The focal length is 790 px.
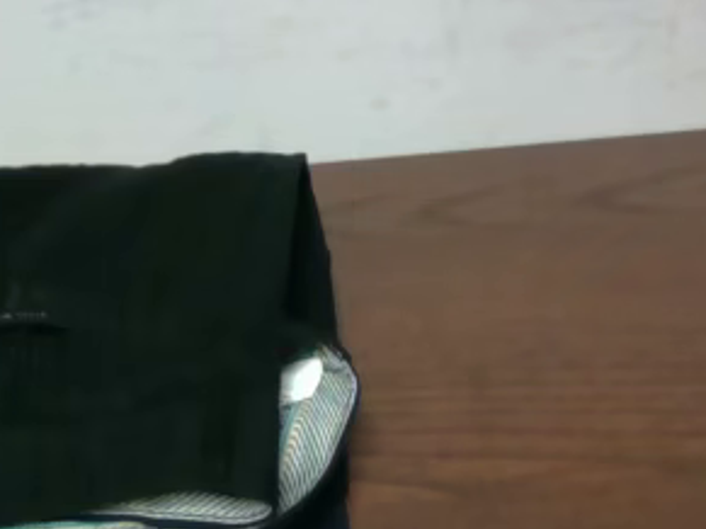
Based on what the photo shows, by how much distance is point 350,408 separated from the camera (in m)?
0.297

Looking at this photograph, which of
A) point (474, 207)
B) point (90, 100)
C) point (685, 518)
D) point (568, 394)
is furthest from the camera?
point (90, 100)

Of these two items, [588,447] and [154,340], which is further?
[588,447]

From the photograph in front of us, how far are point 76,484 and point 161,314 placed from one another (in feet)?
0.281

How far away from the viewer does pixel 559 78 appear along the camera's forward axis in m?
0.577

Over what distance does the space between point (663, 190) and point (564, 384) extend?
0.219 metres

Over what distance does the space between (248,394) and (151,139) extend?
0.355 m

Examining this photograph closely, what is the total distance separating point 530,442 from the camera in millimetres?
335

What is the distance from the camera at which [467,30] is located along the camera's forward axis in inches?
21.95

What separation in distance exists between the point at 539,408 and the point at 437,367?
0.055m

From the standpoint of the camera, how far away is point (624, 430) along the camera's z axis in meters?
0.337

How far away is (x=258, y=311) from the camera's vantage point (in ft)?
1.052

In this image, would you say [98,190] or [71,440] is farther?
[98,190]

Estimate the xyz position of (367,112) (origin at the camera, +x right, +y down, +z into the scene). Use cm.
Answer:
(1.1, -11.2, 58.5)

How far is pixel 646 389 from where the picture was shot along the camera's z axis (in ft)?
1.176

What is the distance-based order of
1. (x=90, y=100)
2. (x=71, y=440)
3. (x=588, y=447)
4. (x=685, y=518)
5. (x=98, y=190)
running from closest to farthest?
(x=71, y=440), (x=685, y=518), (x=588, y=447), (x=98, y=190), (x=90, y=100)

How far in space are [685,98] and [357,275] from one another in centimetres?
30.5

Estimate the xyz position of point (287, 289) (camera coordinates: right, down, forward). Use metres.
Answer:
(-0.028, 0.011, 0.344)

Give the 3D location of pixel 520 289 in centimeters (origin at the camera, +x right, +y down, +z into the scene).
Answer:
(9.2, 1.4, 43.6)

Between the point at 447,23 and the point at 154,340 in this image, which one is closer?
the point at 154,340

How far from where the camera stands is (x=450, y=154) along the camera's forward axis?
60.4 centimetres

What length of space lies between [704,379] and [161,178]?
0.288 m

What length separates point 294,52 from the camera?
56.0cm
